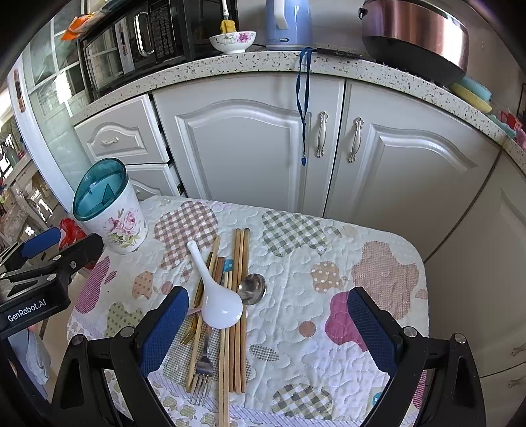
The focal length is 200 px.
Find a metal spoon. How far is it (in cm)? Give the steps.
Location: (252, 289)
Opposite edges: (239, 296), (266, 281)
Span in the image = √((266 - 239)² + (296 - 281)²) = 31 px
True span ≈ 3.8 cm
Distance = focal length · true span / span in the image = 200 · 3.8 / 31 = 24.5 cm
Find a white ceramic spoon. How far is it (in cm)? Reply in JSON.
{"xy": [216, 295], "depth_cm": 24.3}
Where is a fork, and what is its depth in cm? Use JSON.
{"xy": [202, 371], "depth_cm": 19.6}
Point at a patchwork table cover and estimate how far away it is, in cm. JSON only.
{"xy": [328, 262], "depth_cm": 28.5}
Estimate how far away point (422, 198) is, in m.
0.41
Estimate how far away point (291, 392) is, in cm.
17.9
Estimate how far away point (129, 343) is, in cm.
5.8
